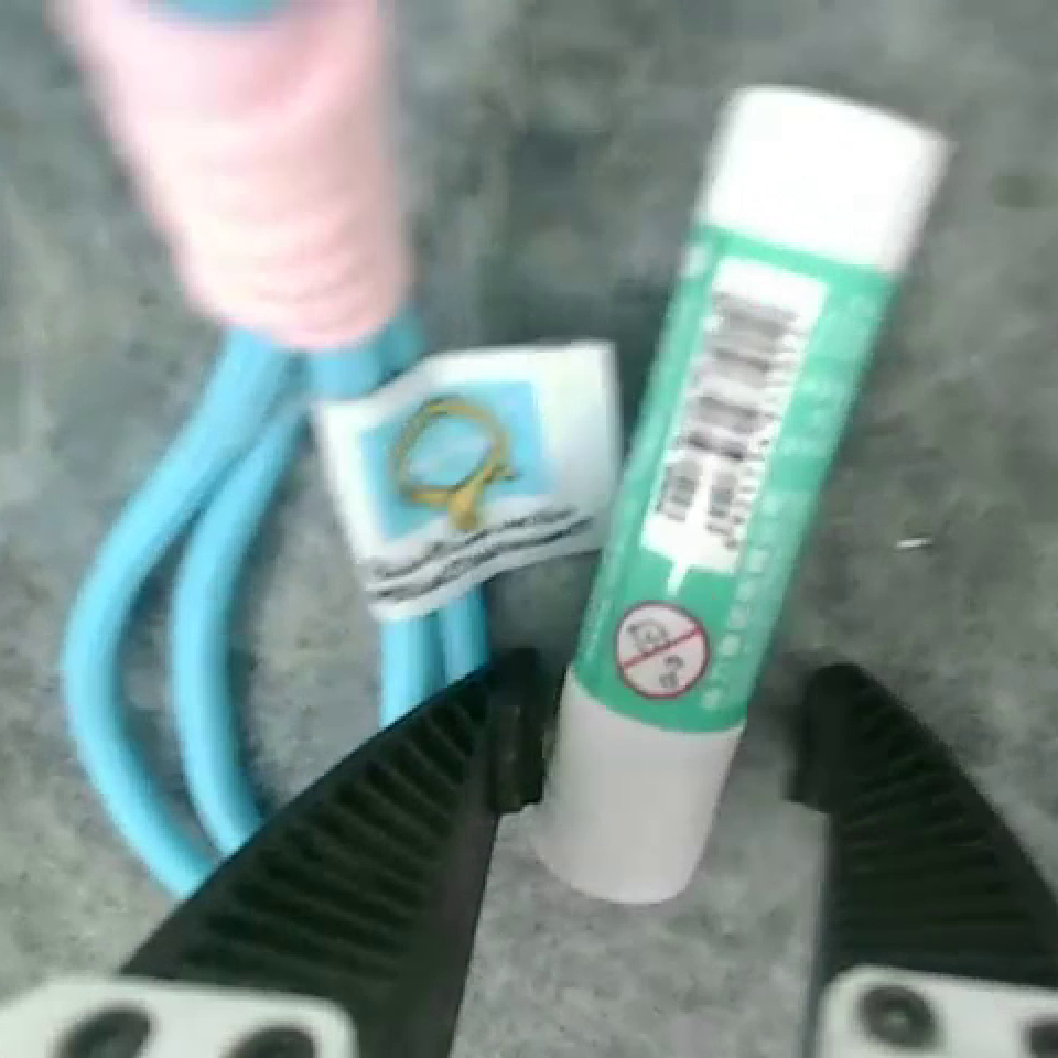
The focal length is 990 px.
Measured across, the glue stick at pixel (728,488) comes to 20mm.
